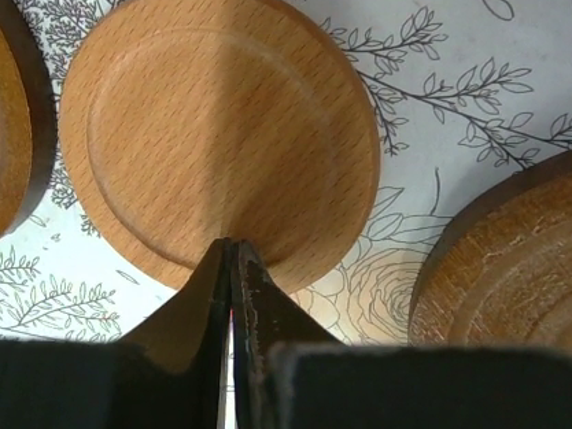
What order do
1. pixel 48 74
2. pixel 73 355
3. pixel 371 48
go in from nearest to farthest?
1. pixel 73 355
2. pixel 371 48
3. pixel 48 74

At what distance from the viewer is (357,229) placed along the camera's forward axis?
5.49 inches

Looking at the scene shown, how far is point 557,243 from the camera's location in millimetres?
127

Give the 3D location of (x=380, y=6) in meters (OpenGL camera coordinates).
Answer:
(0.021, 0.048, -0.122)

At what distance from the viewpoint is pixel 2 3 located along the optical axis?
0.449ft

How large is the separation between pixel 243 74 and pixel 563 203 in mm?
77

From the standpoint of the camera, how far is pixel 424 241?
145mm

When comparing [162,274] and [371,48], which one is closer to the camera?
[371,48]

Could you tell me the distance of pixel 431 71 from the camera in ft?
0.413

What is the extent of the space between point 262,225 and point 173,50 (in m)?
0.051

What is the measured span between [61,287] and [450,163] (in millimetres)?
135

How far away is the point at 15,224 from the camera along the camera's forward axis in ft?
0.542

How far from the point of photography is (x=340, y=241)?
0.141 m

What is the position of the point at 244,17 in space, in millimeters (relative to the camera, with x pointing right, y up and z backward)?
(-9, 45, -121)

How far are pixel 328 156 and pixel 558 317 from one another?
0.221ft

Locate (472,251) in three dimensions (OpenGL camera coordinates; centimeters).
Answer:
(4.4, -0.9, -13.2)

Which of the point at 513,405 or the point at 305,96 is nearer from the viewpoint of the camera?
the point at 513,405

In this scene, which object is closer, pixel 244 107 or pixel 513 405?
pixel 513 405

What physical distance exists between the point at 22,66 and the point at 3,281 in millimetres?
89

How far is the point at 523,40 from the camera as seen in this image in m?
0.119

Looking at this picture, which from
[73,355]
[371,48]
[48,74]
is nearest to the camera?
[73,355]

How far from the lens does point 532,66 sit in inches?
4.75
